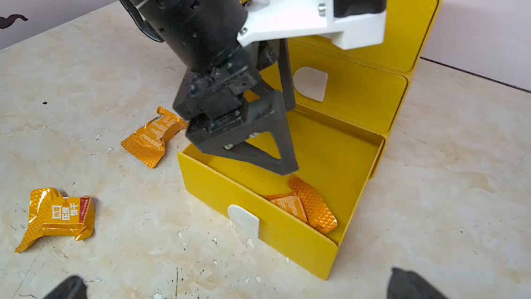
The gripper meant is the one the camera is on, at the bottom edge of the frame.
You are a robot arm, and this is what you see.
Query: Tell me the along-axis distance from the gripper's tips to the bottom drawer at [337, 150].
A. 15 cm
B. 4 cm
C. 8 cm
D. 30 cm
Result: D.
Query: sideways offset the bottom drawer at [337, 150] vs gripper
A. left by 13 cm
B. right by 13 cm
Result: B.
Query: Tell me the sideways distance I'd have to cover to line up with the orange packet at [59, 216].
A. right by 20 cm
B. left by 20 cm
Result: B.
Query: How far is the orange packet at [59, 216] beyond where the jaws currently end, along the gripper axis?
A. 63 cm
B. 35 cm
C. 20 cm
Result: C.
